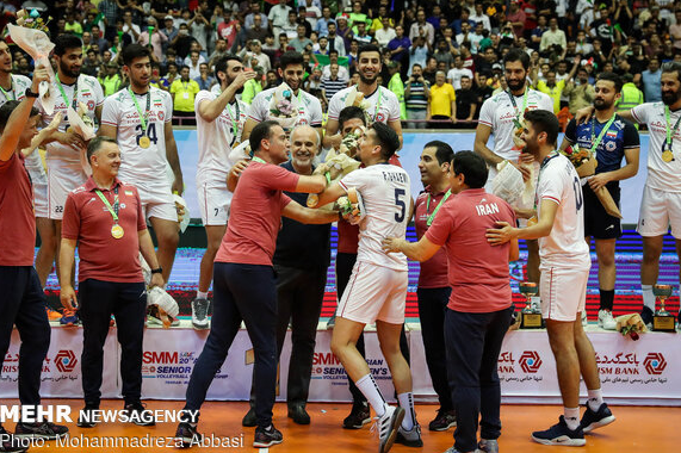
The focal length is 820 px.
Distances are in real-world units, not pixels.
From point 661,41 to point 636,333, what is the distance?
13658mm

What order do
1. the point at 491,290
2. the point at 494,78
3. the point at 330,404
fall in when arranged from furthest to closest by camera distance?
the point at 494,78, the point at 330,404, the point at 491,290

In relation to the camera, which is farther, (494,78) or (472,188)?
(494,78)

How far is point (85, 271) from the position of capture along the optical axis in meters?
6.23

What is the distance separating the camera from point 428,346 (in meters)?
6.56

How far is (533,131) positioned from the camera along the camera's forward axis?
19.9ft

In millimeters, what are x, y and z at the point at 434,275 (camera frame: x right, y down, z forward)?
(742, 390, 6439)

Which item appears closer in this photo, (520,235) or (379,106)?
(520,235)

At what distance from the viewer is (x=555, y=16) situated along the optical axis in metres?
19.8

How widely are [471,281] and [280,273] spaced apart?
175 centimetres

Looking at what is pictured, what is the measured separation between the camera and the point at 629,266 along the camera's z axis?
12339 mm

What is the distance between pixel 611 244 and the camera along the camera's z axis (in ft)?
24.9

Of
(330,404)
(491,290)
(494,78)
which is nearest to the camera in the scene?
(491,290)

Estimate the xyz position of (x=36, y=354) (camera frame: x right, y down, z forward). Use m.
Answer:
(-2.16, 0.91, 5.83)

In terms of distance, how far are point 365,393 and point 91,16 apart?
1541 centimetres

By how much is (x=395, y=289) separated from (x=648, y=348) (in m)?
2.82

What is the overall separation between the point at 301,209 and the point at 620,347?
3.36 m

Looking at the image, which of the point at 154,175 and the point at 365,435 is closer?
the point at 365,435

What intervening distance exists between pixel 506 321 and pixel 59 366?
4.02 meters

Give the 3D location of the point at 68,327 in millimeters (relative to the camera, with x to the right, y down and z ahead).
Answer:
(-2400, 890, 7237)

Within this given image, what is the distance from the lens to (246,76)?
749 centimetres

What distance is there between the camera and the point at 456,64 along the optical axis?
17262 mm

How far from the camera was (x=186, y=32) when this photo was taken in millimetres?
18227
